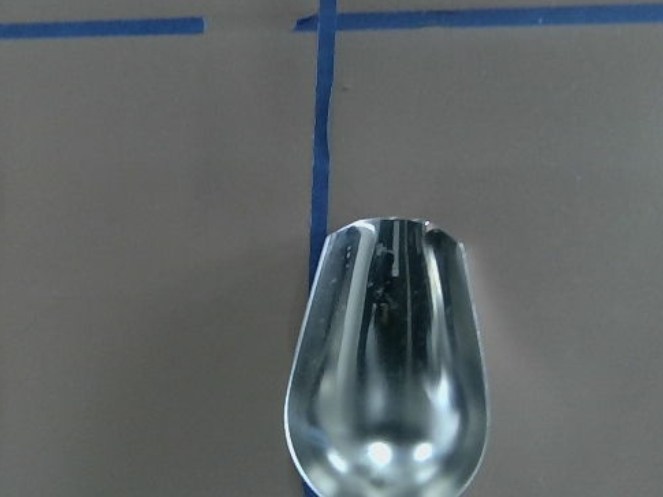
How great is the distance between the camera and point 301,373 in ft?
1.10

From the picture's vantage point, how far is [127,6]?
0.37m

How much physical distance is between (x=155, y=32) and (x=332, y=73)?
109 millimetres

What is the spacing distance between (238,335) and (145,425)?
0.08 metres

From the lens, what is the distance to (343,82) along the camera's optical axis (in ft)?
1.14

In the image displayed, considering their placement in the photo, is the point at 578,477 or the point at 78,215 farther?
the point at 78,215

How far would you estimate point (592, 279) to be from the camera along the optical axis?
1.080ft

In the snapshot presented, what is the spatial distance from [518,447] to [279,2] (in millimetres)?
276

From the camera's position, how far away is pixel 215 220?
36.2cm

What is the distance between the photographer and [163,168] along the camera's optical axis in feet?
1.20

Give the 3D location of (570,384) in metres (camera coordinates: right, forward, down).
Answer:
(0.124, 0.332, 0.071)

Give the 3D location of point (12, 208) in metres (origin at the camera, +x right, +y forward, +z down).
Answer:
(-0.194, 0.382, -0.025)

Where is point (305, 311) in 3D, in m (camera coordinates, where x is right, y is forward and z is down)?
(-0.014, 0.349, 0.035)

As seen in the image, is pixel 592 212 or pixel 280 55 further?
pixel 280 55

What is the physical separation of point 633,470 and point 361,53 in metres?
0.26

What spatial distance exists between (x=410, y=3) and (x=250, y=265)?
16.9 cm

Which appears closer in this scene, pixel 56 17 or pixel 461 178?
pixel 461 178

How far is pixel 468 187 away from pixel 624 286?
0.307 ft

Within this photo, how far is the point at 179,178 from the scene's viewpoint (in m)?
0.36

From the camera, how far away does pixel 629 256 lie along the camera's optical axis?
326 millimetres

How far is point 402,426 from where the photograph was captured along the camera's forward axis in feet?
1.02
